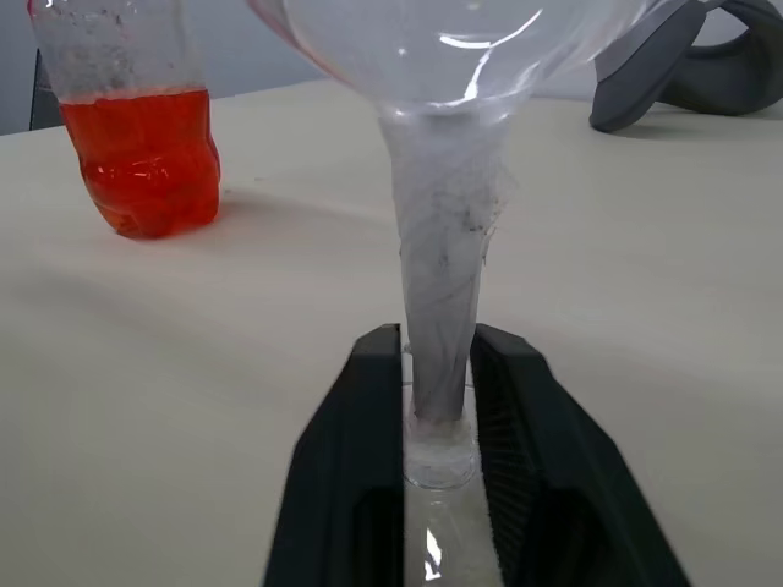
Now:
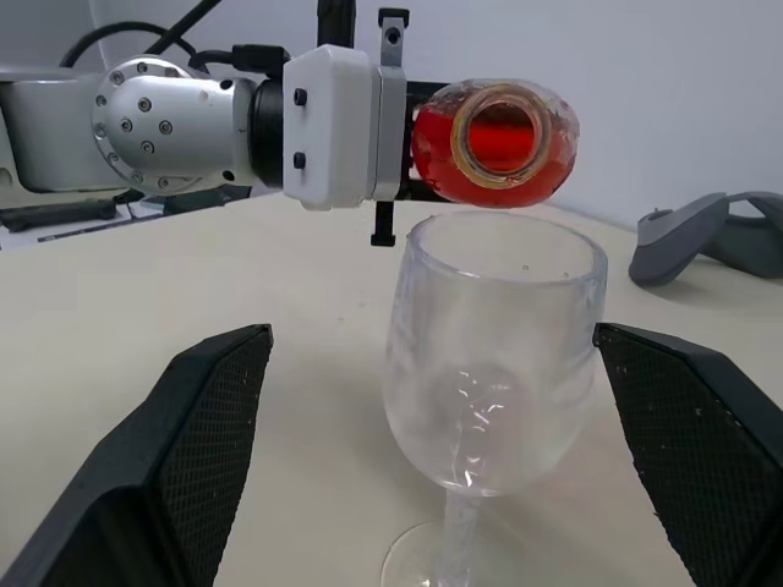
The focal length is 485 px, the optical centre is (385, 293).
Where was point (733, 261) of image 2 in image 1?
[700, 100]
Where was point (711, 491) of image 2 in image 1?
on the gripper
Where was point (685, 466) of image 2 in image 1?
on the gripper
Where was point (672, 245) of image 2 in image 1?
[638, 70]
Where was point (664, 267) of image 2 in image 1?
[632, 100]
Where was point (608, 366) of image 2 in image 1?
on the gripper
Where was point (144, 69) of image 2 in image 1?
out of view
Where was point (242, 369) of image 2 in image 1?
on the gripper
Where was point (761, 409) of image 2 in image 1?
on the gripper
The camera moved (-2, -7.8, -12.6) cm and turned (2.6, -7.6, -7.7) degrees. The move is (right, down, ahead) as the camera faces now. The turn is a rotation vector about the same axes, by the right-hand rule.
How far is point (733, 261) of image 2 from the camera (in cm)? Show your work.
In image 1: (700, 100)
Lens distortion: small
With the camera's turn undone = (700, 100) rotated by (-2.6, 7.6, 7.7) degrees = (819, 158)
Parallax in y = 158 - 261 = -103 px
Pixels from centre = 158 - 293 = -135 px
Depth = (focal length * move down - pixels from centre * move ahead) / parallax = (485 * (-7.8) - (-135) * (-12.6)) / (-103) = (-3783 - 1701) / (-103) = -5484 / (-103) = 53.2 cm
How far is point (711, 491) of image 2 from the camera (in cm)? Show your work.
In image 1: it moves with the camera, so can't triangulate
Depth by eye: about 6.7 cm
